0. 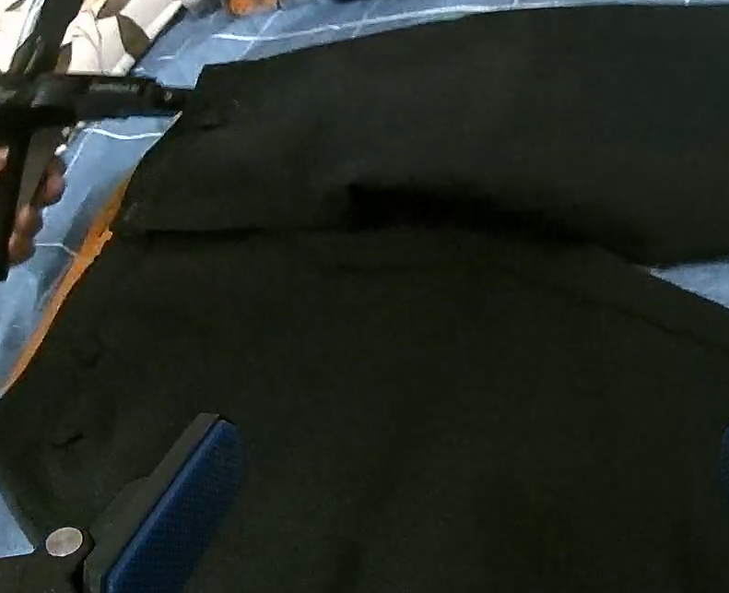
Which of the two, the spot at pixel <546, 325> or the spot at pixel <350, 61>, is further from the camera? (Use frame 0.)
the spot at pixel <350, 61>
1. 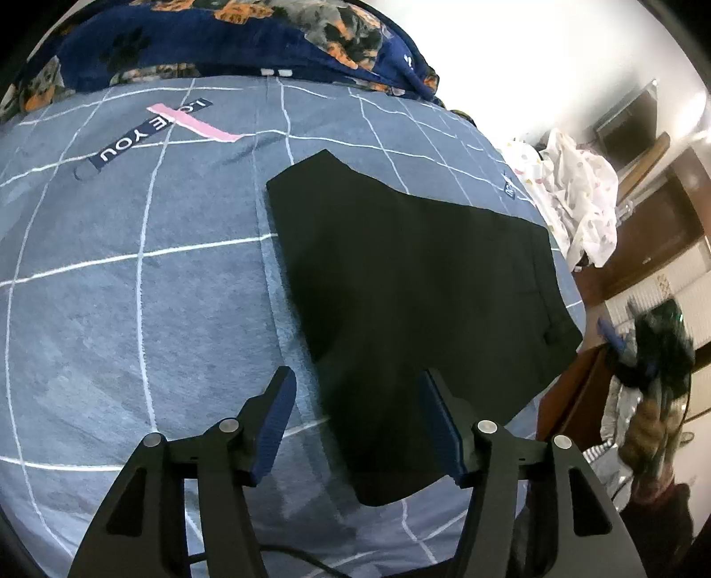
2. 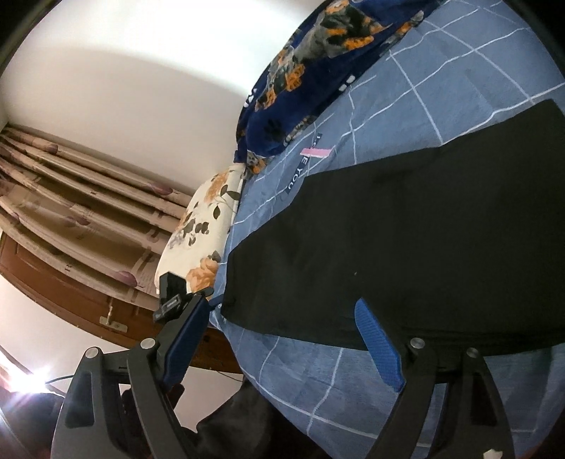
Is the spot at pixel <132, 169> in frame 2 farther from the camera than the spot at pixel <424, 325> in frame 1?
yes
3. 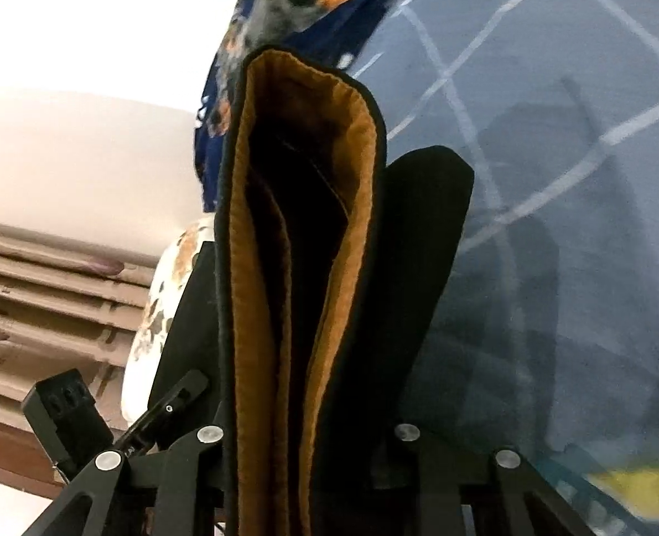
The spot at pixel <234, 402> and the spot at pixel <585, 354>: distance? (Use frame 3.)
approx. 0.116 m
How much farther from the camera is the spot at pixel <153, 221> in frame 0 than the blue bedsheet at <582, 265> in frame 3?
0.218 m
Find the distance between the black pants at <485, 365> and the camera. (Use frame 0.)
approx. 0.195 m
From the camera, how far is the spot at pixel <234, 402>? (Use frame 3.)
approx. 0.066 m
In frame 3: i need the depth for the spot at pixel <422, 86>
approx. 0.218 m
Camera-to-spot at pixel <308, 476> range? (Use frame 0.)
approx. 0.200 m
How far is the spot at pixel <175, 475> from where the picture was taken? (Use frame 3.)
approx. 0.062 m
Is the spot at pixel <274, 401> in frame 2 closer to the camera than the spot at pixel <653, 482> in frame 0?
no
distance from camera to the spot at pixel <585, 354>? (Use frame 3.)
approx. 0.094 m
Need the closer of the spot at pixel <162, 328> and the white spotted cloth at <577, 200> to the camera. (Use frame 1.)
the spot at pixel <162, 328>
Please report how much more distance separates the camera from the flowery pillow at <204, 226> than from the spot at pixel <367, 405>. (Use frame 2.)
approx. 0.691 m
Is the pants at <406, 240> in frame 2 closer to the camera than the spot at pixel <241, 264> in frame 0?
yes
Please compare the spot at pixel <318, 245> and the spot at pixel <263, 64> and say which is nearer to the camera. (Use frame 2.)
the spot at pixel <318, 245>
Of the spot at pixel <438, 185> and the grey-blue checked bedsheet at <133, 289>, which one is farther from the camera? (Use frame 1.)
the spot at pixel <438, 185>
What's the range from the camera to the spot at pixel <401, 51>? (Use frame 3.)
approx. 0.250 m
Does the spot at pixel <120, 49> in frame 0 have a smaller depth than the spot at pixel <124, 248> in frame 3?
yes
